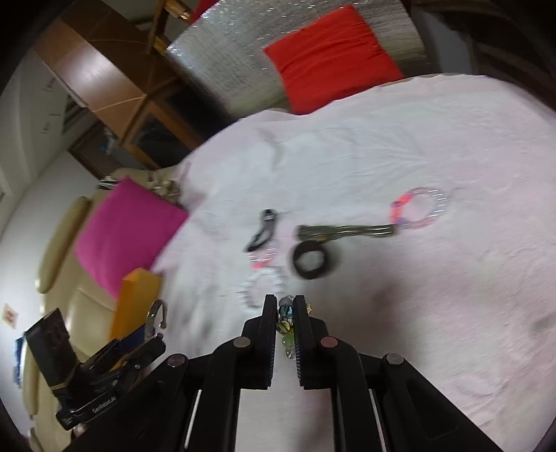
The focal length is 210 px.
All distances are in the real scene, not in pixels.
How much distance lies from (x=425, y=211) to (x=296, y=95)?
25.67 inches

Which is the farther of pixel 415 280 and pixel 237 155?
pixel 237 155

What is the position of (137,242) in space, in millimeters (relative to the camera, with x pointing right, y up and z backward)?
(-439, 7, -545)

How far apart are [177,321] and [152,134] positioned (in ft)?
3.172

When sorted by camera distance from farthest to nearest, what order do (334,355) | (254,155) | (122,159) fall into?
(122,159) → (254,155) → (334,355)

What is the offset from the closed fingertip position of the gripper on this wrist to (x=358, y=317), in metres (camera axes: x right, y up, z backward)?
(0.064, -0.025, -0.036)

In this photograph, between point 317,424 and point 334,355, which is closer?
point 334,355

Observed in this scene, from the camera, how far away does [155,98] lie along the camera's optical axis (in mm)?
659

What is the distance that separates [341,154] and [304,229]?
153 millimetres

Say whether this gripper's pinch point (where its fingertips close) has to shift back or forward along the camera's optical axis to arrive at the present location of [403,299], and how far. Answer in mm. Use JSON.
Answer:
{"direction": "forward", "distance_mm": 20}

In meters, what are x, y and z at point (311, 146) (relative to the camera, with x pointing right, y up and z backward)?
(0.058, 0.188, -0.377)

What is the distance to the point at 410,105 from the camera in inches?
10.82

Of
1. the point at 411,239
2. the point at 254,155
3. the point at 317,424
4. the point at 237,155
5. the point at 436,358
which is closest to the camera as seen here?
the point at 436,358

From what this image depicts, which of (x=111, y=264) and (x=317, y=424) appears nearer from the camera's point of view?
(x=317, y=424)

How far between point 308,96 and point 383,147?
478 mm

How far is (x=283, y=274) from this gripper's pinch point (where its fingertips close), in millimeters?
115

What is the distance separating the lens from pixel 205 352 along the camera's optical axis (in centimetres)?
24.9

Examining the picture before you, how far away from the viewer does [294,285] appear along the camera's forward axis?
22.5 centimetres

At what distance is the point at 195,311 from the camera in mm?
311

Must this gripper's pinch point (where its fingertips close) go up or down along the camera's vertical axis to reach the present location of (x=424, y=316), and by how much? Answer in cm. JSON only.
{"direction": "down", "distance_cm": 1.9}

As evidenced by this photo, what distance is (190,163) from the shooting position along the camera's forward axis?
0.673 meters

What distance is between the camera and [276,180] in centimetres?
37.8

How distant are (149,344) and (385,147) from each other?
0.375 metres

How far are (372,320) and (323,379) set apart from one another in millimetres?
111

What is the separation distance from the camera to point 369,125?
306mm

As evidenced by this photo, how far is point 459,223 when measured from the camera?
0.143m

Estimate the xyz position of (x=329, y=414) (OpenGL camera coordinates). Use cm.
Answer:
(3.9, -13.7, -12.9)
